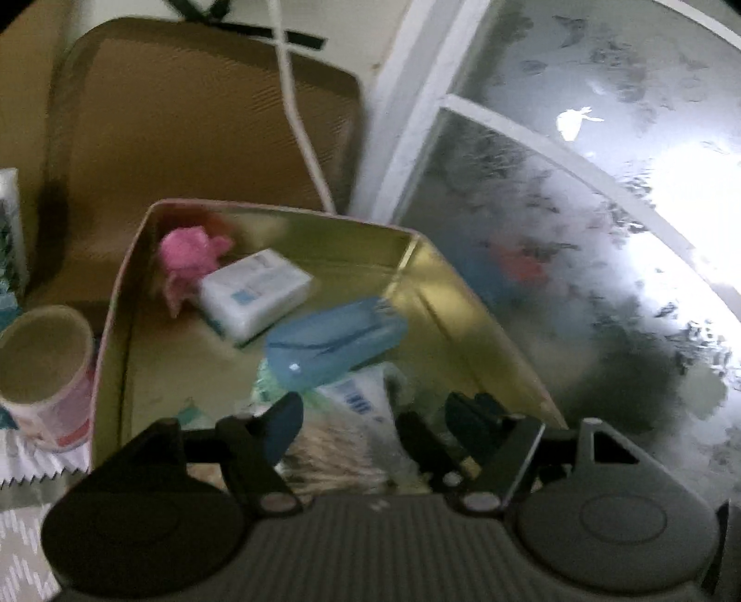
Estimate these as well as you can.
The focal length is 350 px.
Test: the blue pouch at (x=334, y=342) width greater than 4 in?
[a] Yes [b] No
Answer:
[b]
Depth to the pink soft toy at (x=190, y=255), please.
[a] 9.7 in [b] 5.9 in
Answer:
[a]
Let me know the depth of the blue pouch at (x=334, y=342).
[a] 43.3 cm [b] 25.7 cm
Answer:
[b]
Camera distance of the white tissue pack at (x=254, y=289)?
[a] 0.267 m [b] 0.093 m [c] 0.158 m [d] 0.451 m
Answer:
[a]
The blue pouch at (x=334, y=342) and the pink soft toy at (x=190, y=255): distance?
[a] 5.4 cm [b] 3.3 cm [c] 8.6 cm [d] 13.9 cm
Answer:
[d]
